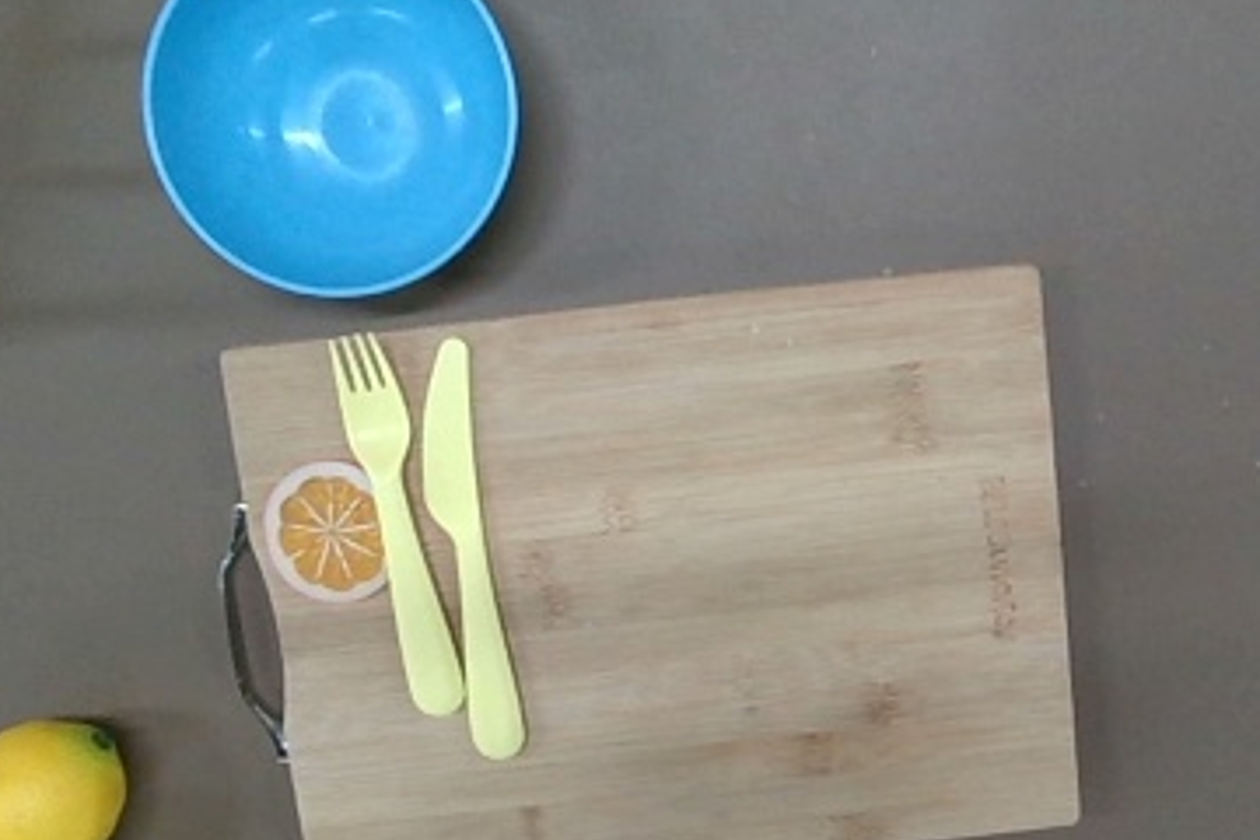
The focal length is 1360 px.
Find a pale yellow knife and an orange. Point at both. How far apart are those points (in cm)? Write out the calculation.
Pale yellow knife: at (449, 425), depth ≈ 54.2 cm
Orange: at (323, 530), depth ≈ 54.6 cm
Offset across the image ≈ 6.7 cm
Depth offset = 54.6 − 54.2 = 0.4 cm
Total distance = √(offset across the image² + depth offset²) = √(6.7² + 0.4²) = 6.7 cm
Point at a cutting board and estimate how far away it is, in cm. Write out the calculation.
Pixel: (775, 505)
Opposite edges: (277, 625), (1057, 545)
Apparent size = √((1057 − 277)² + (625 − 545)²) = 784 px
Real size ≈ 32.2 cm
Depth = focal length × real size / apparent size = 1360 × 32.2 / 784 = 55.9 cm
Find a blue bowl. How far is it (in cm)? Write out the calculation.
Pixel: (323, 75)
Opposite edges: (145, 105), (516, 105)
Apparent size = 516 − 145 = 371 px
Real size ≈ 13.2 cm
Depth = focal length × real size / apparent size = 1360 × 13.2 / 371 = 48.4 cm
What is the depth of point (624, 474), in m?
0.549
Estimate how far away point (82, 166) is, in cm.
54.0
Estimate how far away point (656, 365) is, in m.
0.543
